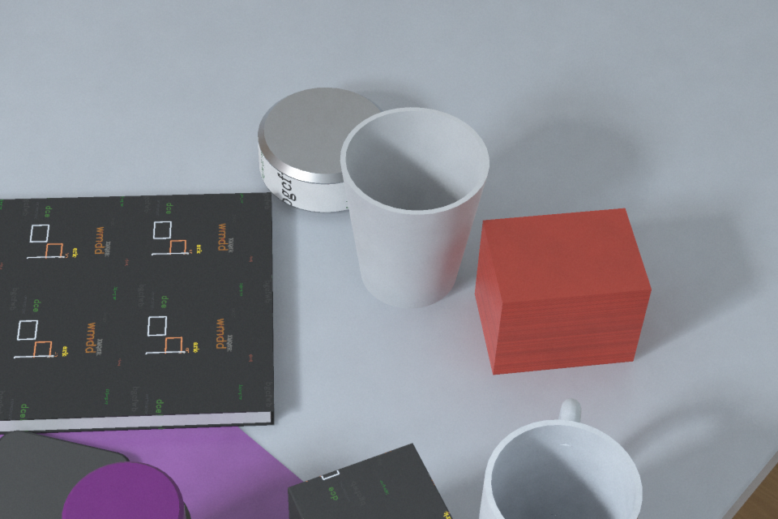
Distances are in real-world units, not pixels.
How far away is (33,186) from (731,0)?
0.513 m

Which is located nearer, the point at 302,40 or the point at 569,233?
the point at 569,233

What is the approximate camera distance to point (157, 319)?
84.6 cm

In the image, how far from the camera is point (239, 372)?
823mm

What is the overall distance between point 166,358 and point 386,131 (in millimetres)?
180

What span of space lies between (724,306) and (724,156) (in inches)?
5.01

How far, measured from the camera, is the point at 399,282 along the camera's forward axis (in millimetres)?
853

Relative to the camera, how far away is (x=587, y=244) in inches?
32.45

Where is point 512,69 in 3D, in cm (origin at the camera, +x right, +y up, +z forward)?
(8.5, 13.1, 101.5)

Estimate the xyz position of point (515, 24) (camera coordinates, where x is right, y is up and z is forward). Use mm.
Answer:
(90, 167, 1045)

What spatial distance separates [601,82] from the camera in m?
1.008

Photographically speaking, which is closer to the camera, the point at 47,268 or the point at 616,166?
the point at 47,268

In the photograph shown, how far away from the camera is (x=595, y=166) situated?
95.6 centimetres

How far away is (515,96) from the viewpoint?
3.272ft

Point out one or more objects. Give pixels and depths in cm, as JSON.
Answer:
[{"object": "can", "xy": [309, 146], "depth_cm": 91.2}, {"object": "mug", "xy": [561, 473], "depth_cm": 73.3}]

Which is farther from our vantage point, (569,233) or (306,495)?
(569,233)

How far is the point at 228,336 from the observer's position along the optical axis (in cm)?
84.0

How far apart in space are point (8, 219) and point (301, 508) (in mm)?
308
